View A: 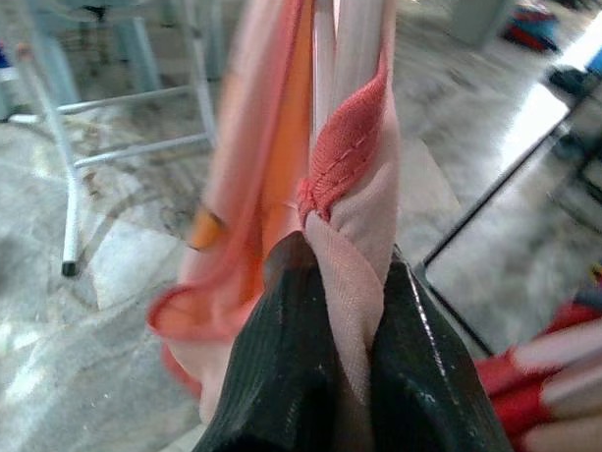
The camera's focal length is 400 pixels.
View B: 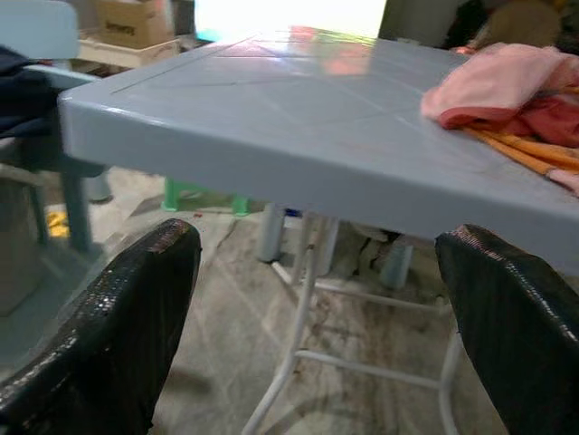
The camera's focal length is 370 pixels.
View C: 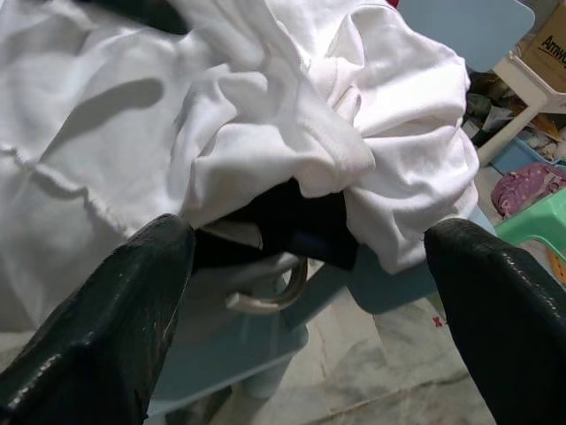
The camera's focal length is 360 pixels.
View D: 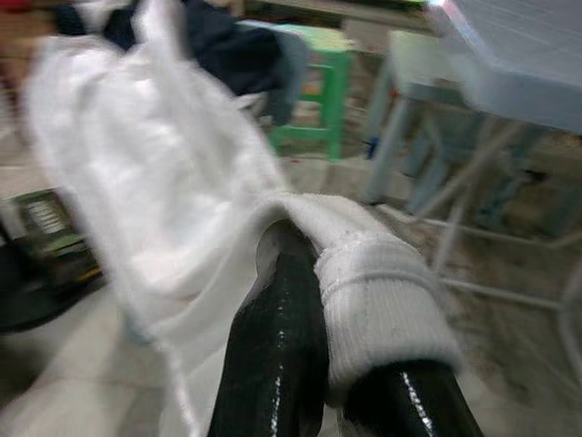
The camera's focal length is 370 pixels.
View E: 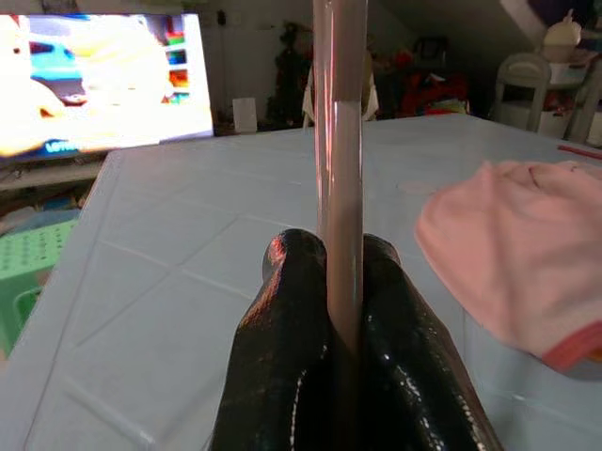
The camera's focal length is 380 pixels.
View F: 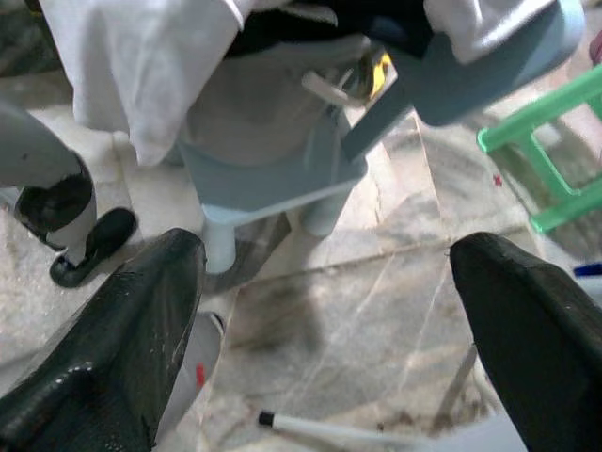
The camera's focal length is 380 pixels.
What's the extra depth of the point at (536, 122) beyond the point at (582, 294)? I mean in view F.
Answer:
approx. 84.6cm
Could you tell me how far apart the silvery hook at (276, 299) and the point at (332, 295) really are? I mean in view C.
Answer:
approx. 18.0cm
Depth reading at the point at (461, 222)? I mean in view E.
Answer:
approx. 28.9cm
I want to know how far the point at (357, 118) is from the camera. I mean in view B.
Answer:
approx. 33.2cm
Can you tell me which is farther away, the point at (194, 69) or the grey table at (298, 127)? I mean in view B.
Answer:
the point at (194, 69)
